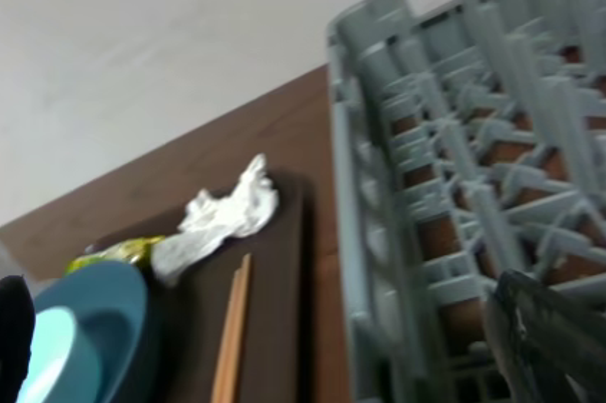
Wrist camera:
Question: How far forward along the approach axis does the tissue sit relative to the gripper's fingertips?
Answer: Around 269 millimeters.

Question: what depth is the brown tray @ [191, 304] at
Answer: Around 376 millimeters.

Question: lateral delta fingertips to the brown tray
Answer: Left by 51 millimeters.

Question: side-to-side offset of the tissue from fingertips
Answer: Left by 16 millimeters.

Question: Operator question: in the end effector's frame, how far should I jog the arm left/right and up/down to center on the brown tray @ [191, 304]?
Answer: Left by 51 millimeters; down by 203 millimeters.

